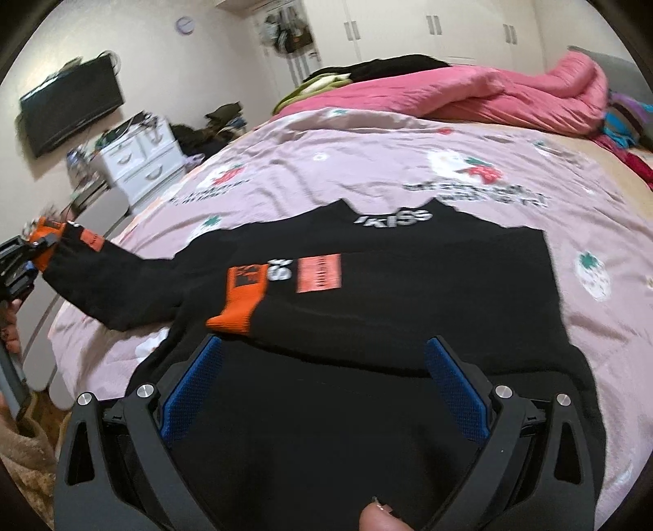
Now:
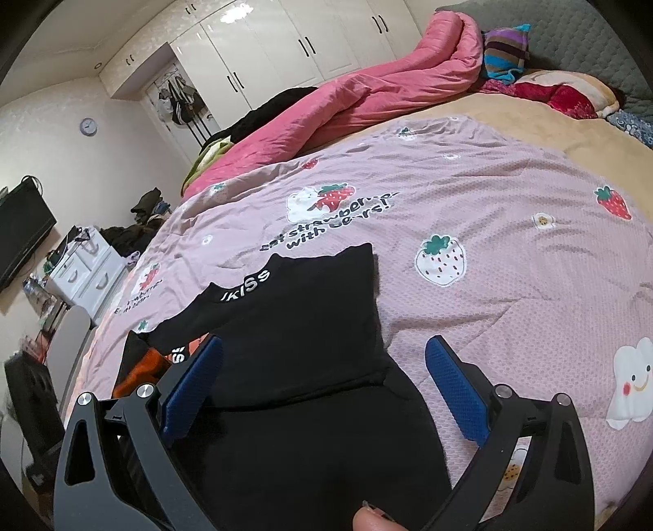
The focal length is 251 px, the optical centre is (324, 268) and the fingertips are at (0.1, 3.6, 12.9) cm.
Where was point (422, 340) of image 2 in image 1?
[589, 340]
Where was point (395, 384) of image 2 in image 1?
[581, 374]
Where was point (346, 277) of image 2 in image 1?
[532, 253]
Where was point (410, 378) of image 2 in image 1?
[592, 373]
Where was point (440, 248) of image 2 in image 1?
[591, 266]
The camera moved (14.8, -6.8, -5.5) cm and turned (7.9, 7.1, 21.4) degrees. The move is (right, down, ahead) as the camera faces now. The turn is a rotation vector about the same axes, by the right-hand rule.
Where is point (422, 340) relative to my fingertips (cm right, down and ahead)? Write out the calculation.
Match in image 1: (589, 340)
Lens distortion: too large to triangulate
Depth by eye ≈ 19.9 cm
Right of the camera ≈ 8.5 cm
Down from the camera ≈ 6.2 cm
Offset = (right, down, depth) - fingertips = (8.5, 6.2, 19.9) - (0.1, 3.6, 12.9) = (8.4, 2.6, 7.0) cm
Between the fingers? no
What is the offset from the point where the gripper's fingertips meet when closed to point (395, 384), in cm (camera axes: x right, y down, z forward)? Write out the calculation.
Match in image 1: (581, 374)
Lens distortion: too large to triangulate
Depth by eye ≈ 17.2 cm
Right of the camera ≈ 5.4 cm
Down from the camera ≈ 8.9 cm
Offset = (right, down, depth) - fingertips = (5.4, 8.9, 17.2) - (0.1, 3.6, 12.9) = (5.3, 5.3, 4.3) cm
Between the fingers? no
